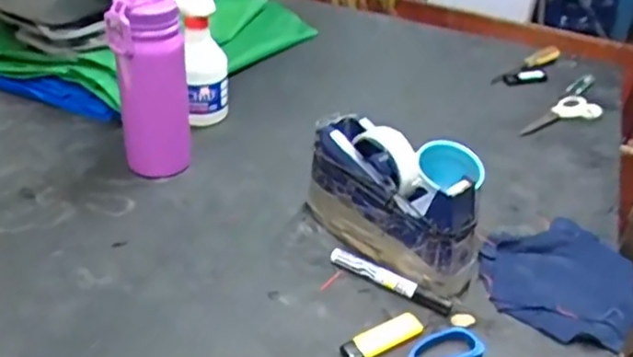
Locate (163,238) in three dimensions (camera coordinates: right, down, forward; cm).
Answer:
(-16.5, 6.5, 68.8)

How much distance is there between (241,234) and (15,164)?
0.31 m

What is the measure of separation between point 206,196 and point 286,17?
0.52 meters

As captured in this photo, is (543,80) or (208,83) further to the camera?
(543,80)

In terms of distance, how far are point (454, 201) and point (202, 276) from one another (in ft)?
0.86

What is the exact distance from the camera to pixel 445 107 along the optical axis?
1.09 metres

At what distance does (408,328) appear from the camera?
23.19 inches

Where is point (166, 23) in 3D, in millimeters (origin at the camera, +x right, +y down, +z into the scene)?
(-161, -166, 681)

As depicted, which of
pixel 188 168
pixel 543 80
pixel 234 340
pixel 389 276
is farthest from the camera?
pixel 543 80

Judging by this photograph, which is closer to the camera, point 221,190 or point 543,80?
point 221,190

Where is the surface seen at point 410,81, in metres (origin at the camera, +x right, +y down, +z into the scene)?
(0.167, -0.172, 1.129)

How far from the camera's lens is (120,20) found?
0.67 meters

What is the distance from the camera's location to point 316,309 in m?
0.62

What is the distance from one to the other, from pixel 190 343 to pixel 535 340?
0.32 m

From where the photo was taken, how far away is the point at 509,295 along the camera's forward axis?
64.1 cm

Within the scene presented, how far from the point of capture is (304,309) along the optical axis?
0.62m

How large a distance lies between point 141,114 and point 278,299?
0.926ft

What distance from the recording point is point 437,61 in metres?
1.09

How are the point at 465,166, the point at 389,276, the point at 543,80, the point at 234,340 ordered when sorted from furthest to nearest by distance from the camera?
1. the point at 543,80
2. the point at 465,166
3. the point at 389,276
4. the point at 234,340

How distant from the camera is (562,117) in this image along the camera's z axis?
1018mm

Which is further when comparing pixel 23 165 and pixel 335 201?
pixel 23 165

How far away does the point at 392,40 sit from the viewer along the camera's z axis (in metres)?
1.17

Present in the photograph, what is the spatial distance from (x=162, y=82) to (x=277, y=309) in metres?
0.30
